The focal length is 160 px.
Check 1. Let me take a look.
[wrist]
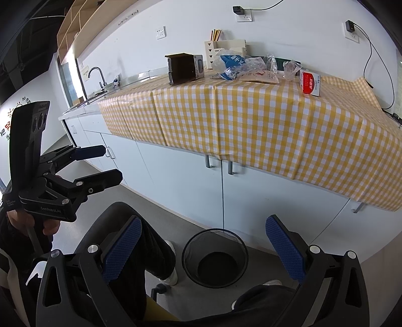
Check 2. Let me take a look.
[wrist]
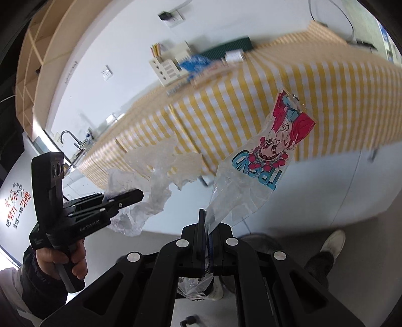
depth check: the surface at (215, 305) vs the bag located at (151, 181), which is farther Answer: the surface at (215, 305)
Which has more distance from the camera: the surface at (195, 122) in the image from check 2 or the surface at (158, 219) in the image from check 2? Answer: the surface at (158, 219) in the image from check 2
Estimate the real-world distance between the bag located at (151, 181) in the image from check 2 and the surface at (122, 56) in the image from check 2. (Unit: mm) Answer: 940 mm
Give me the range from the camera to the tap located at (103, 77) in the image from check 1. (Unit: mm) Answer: 1056 mm
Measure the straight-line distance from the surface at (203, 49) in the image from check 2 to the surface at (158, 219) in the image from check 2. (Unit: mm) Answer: 939 mm
